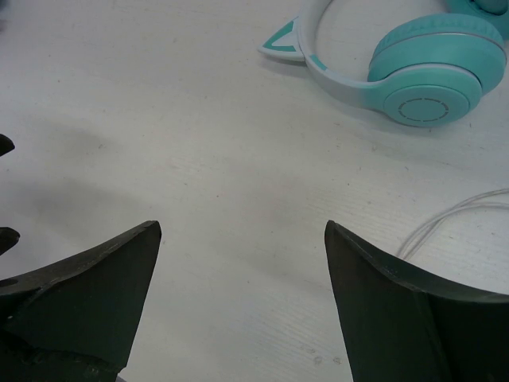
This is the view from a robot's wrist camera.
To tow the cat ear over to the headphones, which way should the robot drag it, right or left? right
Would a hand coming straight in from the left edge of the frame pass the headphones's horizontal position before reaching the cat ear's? no
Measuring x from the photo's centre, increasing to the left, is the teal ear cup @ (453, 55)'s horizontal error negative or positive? negative
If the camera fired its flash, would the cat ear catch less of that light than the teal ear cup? yes
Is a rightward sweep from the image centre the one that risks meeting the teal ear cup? yes
